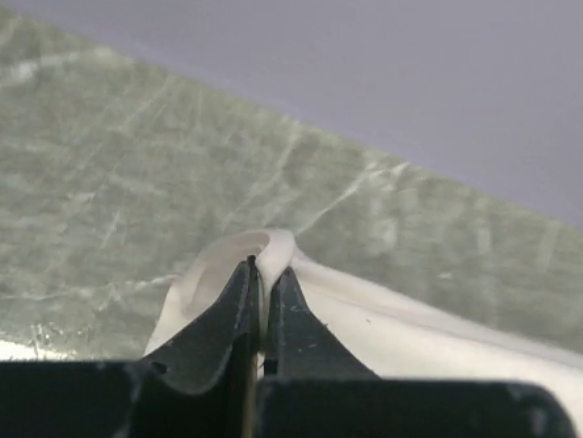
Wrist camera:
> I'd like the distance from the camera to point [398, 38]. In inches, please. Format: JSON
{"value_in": 13.5}
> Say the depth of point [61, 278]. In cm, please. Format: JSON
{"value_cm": 33.5}
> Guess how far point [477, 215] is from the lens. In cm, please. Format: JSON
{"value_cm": 47.7}
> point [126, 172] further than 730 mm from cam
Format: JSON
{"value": false}
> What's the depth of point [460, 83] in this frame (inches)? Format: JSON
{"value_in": 14.6}
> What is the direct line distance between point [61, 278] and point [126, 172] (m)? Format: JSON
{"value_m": 0.086}
